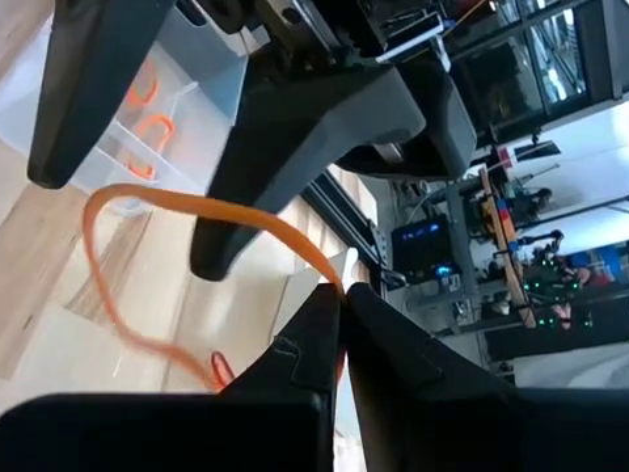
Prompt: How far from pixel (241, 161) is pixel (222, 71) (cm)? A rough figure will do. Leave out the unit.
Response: 35

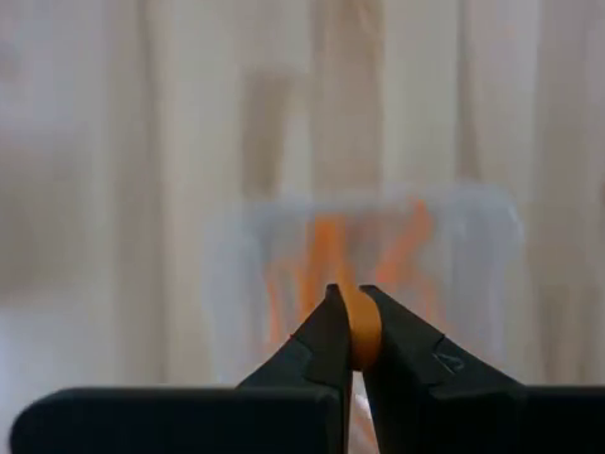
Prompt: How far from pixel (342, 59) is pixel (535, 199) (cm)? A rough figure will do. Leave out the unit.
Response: 15

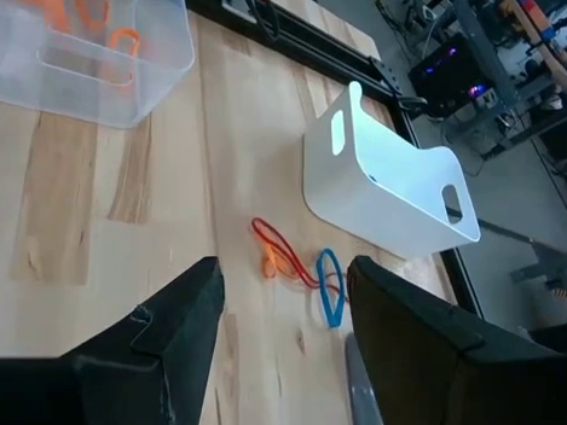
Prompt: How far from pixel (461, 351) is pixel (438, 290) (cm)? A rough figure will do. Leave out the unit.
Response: 48

